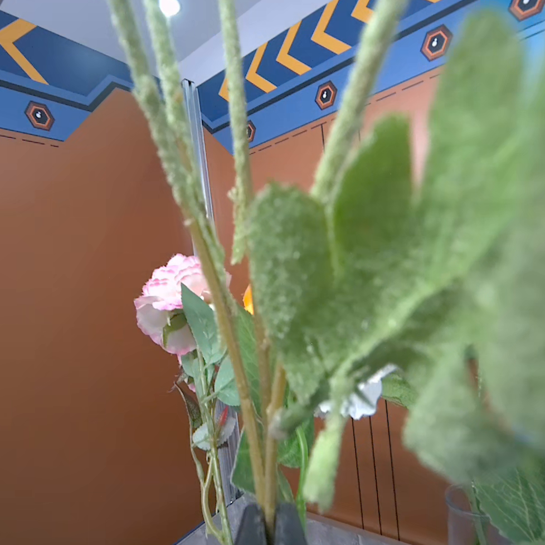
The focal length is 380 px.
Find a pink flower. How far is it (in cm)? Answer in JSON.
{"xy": [159, 306], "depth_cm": 25.7}
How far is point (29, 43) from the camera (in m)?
0.649
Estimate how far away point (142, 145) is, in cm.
81.6
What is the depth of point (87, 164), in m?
0.718
